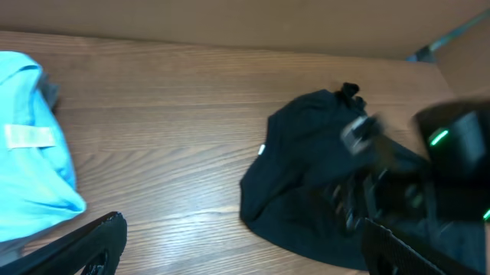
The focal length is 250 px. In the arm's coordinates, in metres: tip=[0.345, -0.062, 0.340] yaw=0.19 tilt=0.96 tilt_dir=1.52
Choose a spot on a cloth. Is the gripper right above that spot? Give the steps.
Cloth: pixel (41, 202)
Spot straight below the gripper: (171, 250)
Error right in the picture ≈ -0.159 m
Error up in the picture ≈ 0.045 m
Picture right, in the arm's axes = (cos(yaw), sin(yaw)) = (cos(0.19), sin(0.19)) = (0.982, 0.189)
Picture up, in the arm's axes = (-sin(yaw), cos(yaw)) = (-0.189, 0.982)
Move = error right × picture right + error up × picture up = -0.159 × (0.982, 0.189) + 0.045 × (-0.189, 0.982) = (-0.165, 0.014) m
New position = tip + move = (0.345, -0.062) + (-0.165, 0.014) = (0.180, -0.048) m
Distance to move = √((-0.165)² + 0.014²) = 0.166 m
Lined up (within 0.02 m)? 0.166 ≥ 0.02, so no
